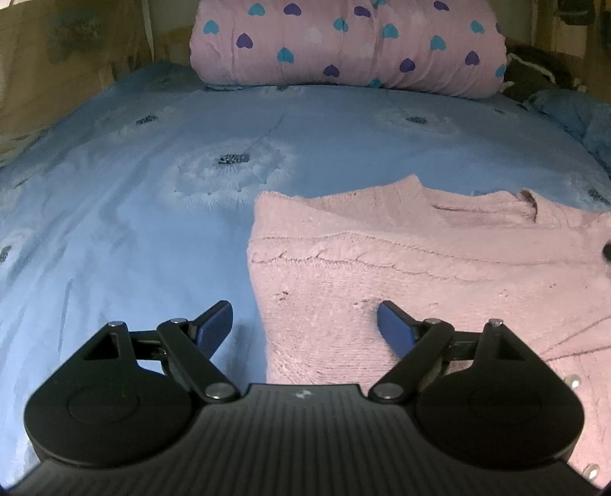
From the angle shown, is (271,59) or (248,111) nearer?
(248,111)

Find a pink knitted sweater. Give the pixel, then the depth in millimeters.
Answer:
(439, 267), 172 millimeters

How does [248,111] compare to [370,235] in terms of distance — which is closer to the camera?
[370,235]

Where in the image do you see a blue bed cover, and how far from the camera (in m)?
(134,229), 0.255 m

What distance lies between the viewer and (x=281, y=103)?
1.814ft

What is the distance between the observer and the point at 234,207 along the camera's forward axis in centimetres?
27.1

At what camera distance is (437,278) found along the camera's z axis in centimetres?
16.8

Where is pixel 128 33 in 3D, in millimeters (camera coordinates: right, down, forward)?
(-811, -948, 859)

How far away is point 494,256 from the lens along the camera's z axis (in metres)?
0.18

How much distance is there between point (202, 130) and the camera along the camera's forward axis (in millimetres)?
452

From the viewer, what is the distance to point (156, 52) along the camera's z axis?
1.07 m

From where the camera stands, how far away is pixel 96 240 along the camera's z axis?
24.6 cm

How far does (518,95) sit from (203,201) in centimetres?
107.8

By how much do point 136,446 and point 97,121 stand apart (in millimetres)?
915

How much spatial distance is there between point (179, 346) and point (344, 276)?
0.11 meters

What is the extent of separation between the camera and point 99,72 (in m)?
0.80

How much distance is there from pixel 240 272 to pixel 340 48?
0.61 metres

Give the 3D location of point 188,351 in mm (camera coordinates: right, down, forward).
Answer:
(-36, 34, 78)

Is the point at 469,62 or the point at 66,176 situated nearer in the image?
the point at 66,176
